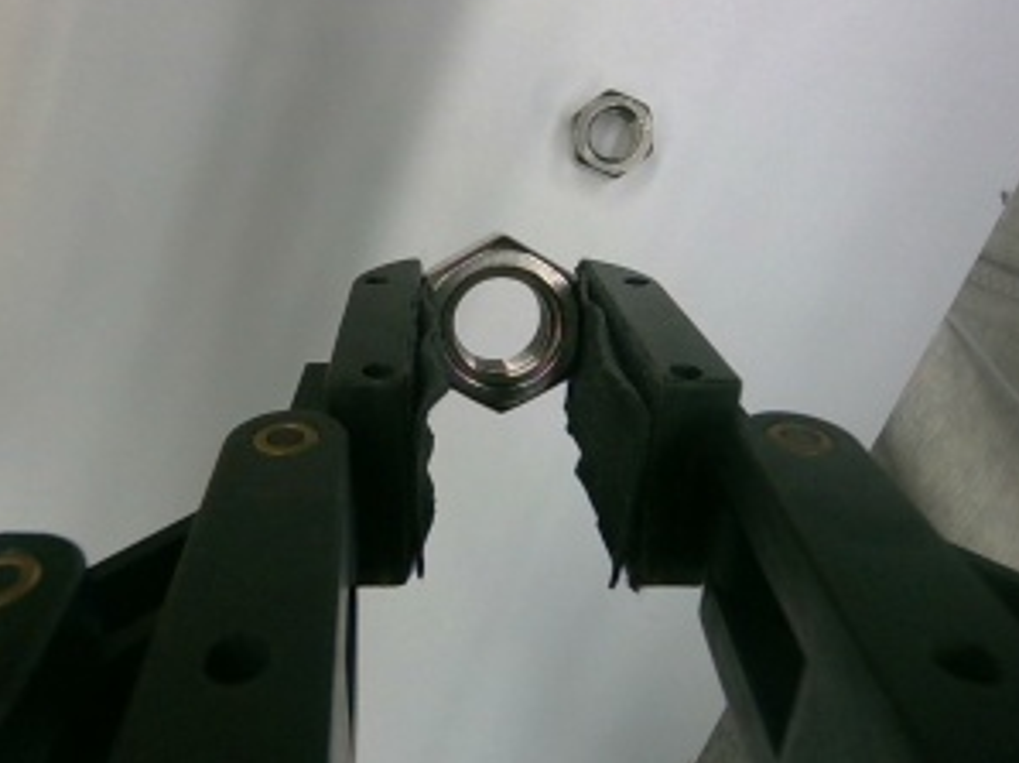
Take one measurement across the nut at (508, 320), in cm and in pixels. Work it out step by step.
Real span ~ 2.5 cm
Endpoints: (489, 238), (527, 397)
Span in the image = sqrt((527 - 489)**2 + (397 - 238)**2) = 163 px
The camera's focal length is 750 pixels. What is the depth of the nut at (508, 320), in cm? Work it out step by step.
Distance from the camera = focal length * real span / span in the image = 750 * 2.5 / 163 = 11.5 cm
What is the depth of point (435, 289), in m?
0.116
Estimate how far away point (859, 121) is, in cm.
20.8
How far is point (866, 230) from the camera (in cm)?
21.4
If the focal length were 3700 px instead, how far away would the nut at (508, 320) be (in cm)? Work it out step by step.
Distance from the camera = focal length * real span / span in the image = 3700 * 2.5 / 163 = 56.7 cm
